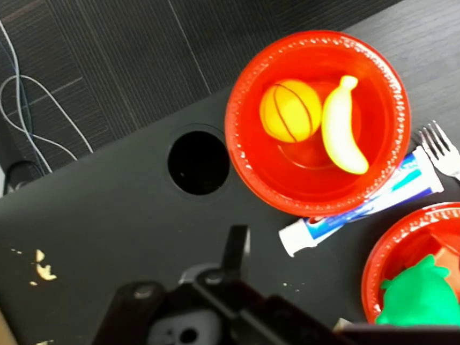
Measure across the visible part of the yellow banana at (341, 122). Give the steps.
True size ≈ 8.3 cm
Edges: (337, 87), (348, 172)
Size in the image = √((348 - 337)² + (172 - 87)²) = 86 px
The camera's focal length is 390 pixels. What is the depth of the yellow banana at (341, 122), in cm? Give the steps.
Distance = focal length × true size / size in the image = 390 × 8.3 / 86 = 37.6 cm
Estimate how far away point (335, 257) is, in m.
0.436
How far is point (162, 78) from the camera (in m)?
1.150
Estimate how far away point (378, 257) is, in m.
0.386
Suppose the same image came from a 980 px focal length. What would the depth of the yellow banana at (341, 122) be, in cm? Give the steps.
Distance = focal length × true size / size in the image = 980 × 8.3 / 86 = 94.6 cm
